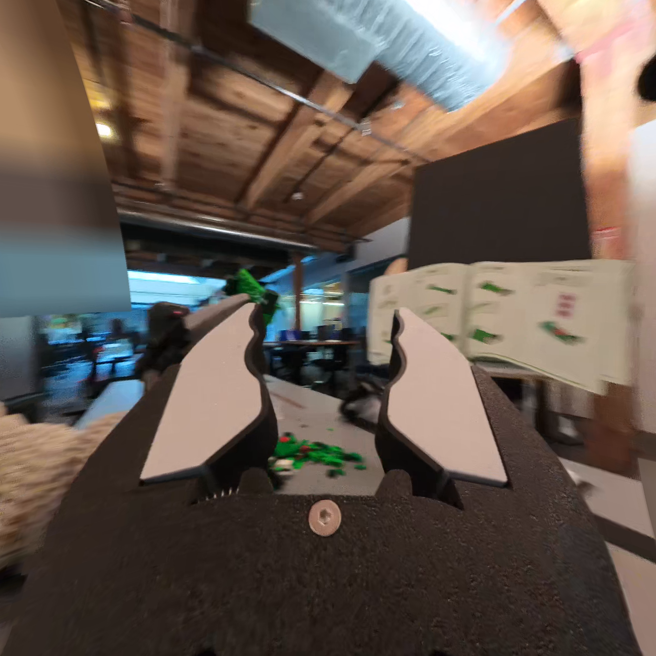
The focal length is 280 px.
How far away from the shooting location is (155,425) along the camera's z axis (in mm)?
69

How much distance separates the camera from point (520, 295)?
418 millimetres

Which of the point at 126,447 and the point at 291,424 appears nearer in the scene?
the point at 126,447

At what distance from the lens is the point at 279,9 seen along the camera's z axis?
1389mm

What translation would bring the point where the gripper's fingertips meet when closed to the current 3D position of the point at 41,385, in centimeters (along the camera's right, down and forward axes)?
(-73.7, 15.7, 56.6)

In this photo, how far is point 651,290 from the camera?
8.287 ft

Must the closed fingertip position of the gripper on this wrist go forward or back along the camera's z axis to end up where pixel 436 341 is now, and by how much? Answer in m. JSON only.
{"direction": "back", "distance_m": 0.042}

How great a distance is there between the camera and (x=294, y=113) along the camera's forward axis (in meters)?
3.12

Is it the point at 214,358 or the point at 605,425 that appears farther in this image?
the point at 605,425

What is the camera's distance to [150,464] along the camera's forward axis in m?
0.06

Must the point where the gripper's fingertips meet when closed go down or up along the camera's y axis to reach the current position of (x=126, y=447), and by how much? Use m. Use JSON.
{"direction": "down", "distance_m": 0.038}

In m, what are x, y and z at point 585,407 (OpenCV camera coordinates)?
(2.769, 0.852, 2.964)

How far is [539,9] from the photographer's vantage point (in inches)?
84.11

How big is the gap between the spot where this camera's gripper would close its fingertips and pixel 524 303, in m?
0.40

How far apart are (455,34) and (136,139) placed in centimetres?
379.9

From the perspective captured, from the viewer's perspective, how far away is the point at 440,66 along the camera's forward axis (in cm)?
170.7

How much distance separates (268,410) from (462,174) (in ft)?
2.14

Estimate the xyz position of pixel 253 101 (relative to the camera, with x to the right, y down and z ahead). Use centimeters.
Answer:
(-80.7, -244.3, 297.5)

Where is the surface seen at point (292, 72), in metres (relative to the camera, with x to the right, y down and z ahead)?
(-0.342, -2.443, 2.636)

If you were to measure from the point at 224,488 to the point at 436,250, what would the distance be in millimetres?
554

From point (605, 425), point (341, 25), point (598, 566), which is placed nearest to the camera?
point (598, 566)

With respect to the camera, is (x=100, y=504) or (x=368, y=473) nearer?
(x=100, y=504)

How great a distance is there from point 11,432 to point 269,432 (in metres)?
0.41

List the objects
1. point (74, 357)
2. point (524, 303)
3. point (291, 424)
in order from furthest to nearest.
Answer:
point (74, 357)
point (291, 424)
point (524, 303)

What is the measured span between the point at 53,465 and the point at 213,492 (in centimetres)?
33.2

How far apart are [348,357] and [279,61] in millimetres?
3358

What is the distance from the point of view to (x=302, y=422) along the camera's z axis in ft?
2.18
